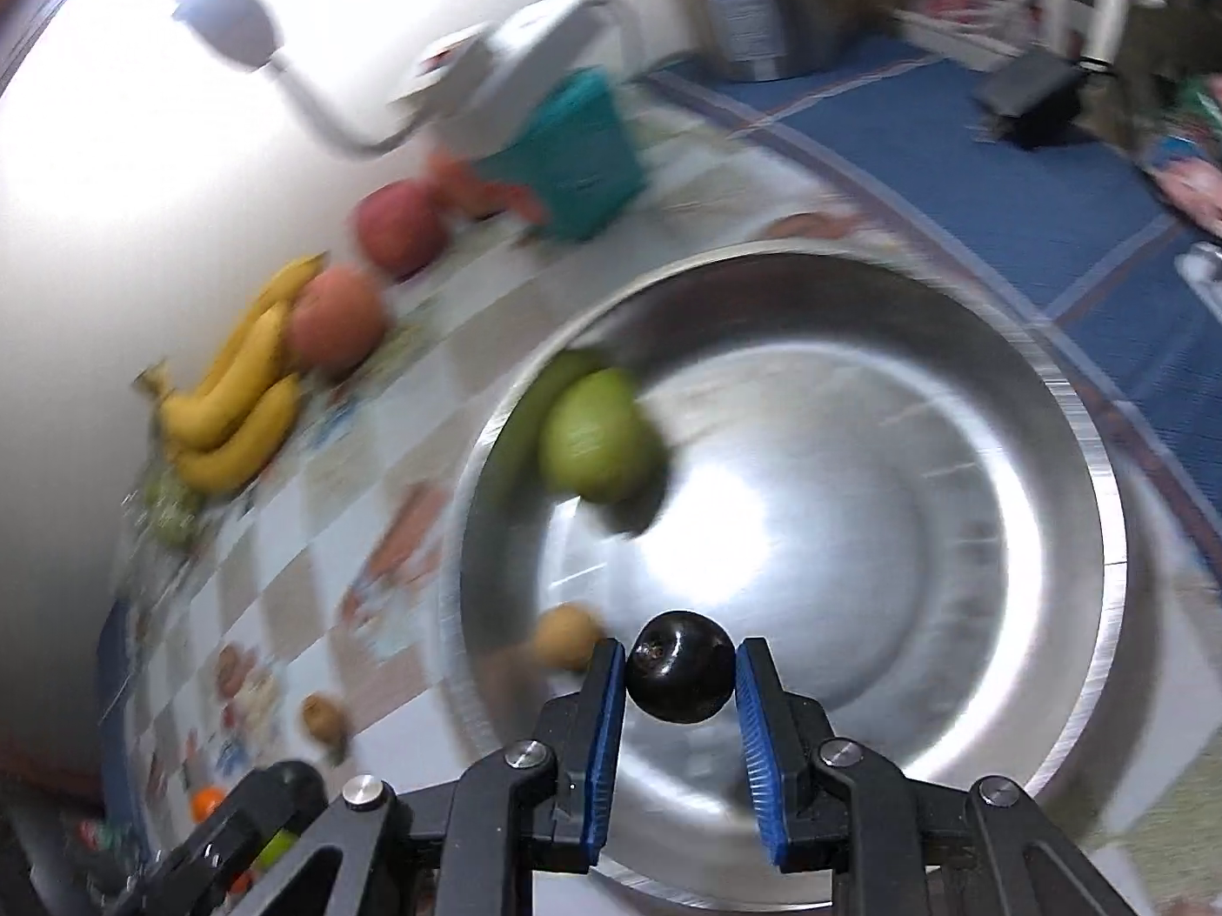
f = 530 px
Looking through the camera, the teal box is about 8.8 in away.
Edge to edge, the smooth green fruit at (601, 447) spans 1.7 in.
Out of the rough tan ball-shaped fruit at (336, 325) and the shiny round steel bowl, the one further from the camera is the rough tan ball-shaped fruit.
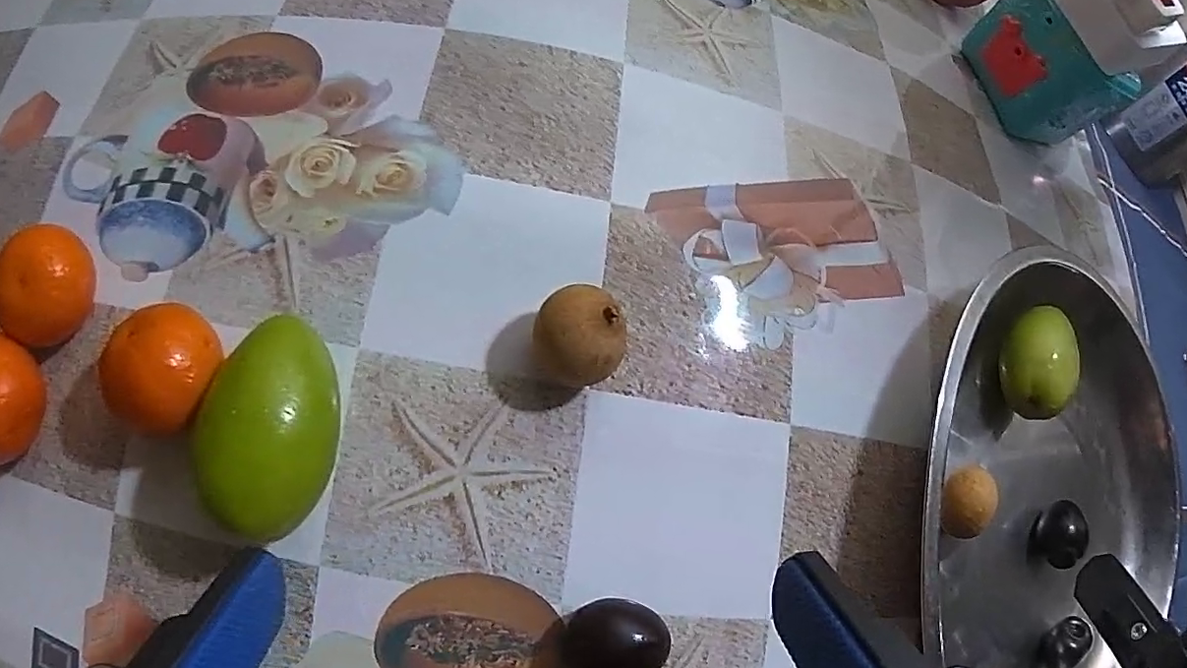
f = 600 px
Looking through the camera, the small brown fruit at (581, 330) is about 5.9 in away.
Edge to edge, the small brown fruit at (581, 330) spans 0.9 in.
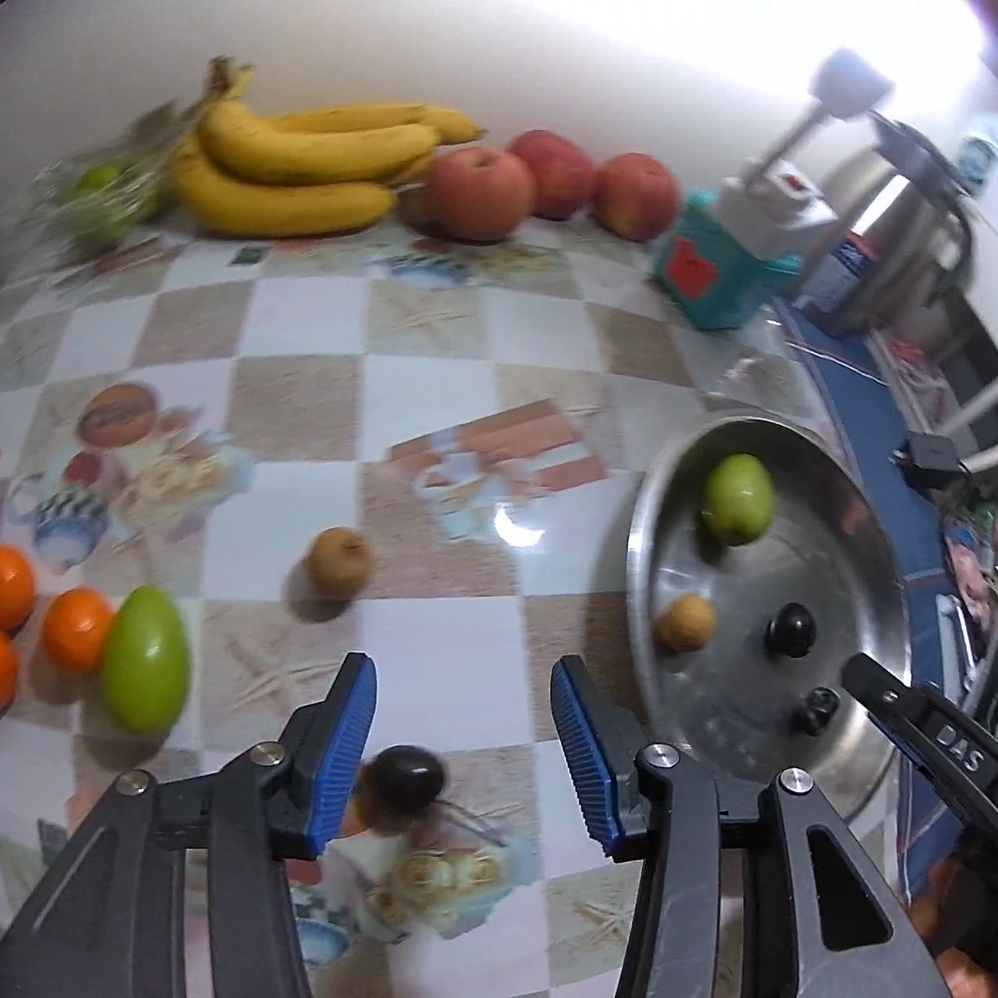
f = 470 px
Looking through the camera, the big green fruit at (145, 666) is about 5.1 in away.
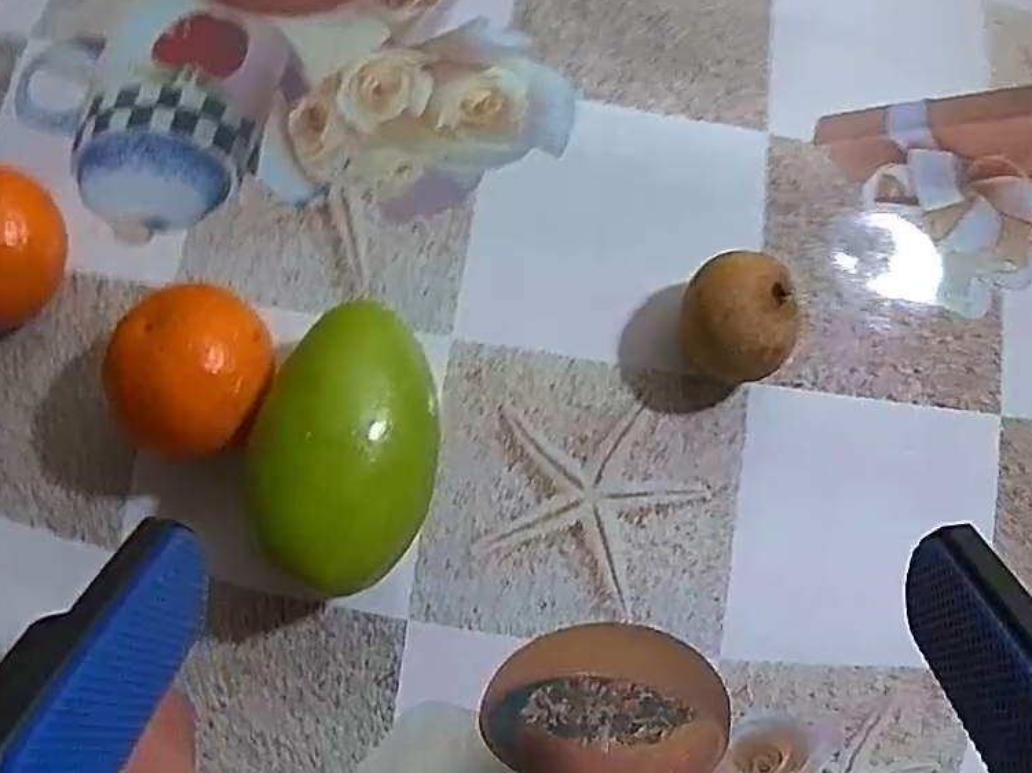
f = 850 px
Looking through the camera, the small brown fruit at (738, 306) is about 6.4 in away.
